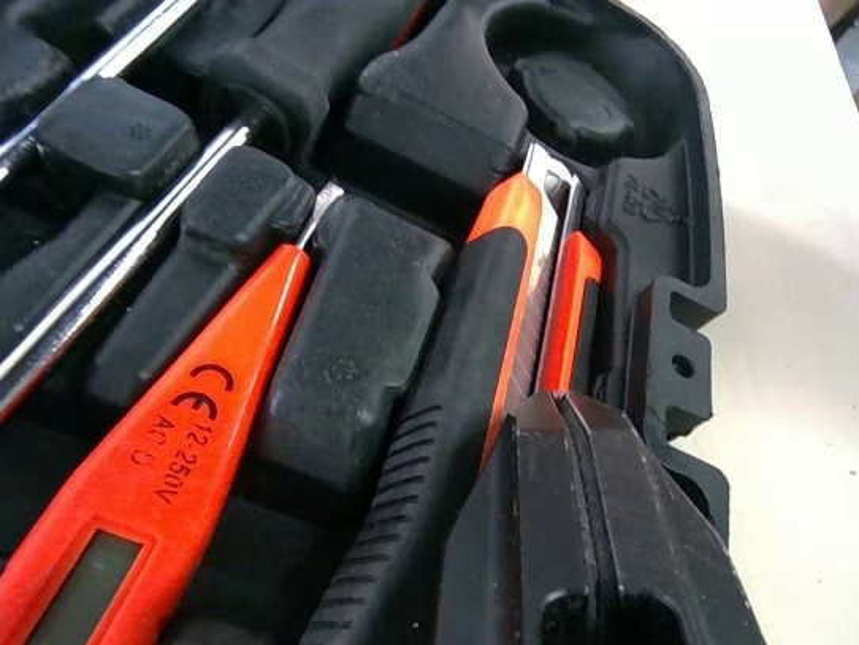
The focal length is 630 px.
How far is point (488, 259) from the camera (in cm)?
11.1
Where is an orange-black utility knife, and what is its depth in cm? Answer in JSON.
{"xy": [504, 325], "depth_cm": 10.5}
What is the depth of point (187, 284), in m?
0.092
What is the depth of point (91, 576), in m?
0.069
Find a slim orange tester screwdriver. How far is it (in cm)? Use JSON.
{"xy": [149, 468], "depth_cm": 7.7}
